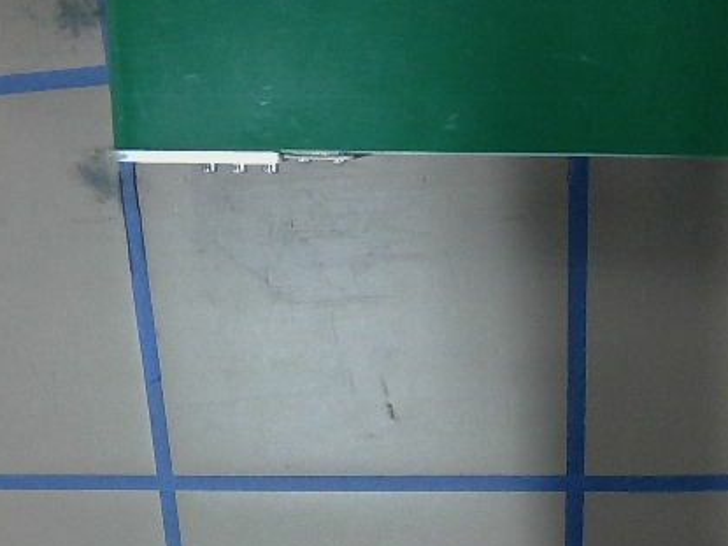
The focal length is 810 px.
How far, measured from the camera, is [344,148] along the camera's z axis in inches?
14.20

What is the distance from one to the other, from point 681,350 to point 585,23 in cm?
18.9

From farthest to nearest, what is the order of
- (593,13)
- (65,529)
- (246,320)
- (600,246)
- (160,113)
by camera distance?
1. (65,529)
2. (246,320)
3. (600,246)
4. (160,113)
5. (593,13)

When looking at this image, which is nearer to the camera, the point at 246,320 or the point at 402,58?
the point at 402,58

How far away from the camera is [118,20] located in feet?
1.20

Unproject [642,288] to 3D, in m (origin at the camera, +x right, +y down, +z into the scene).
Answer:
(0.148, 0.009, 0.433)

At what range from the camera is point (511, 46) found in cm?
35.0

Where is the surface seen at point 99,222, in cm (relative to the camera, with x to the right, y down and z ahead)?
(-15.0, -2.9, 45.9)

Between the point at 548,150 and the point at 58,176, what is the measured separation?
0.27 metres

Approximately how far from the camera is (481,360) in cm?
45.0

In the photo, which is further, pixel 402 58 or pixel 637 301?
pixel 637 301

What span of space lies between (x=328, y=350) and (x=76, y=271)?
153mm

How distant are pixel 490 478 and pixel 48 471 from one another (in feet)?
0.89

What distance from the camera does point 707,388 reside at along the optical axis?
0.44 metres

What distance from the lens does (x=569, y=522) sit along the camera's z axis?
46.3cm

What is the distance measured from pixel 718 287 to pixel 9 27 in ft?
1.32

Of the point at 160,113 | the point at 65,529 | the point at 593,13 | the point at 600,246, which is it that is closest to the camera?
the point at 593,13

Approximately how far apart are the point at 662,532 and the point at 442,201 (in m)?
0.23

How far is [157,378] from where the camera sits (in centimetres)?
47.4

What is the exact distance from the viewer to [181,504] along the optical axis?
488 mm

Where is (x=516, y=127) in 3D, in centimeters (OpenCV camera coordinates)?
(6.5, -6.2, 35.3)

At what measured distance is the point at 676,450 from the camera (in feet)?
1.47

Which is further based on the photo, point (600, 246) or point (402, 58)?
point (600, 246)
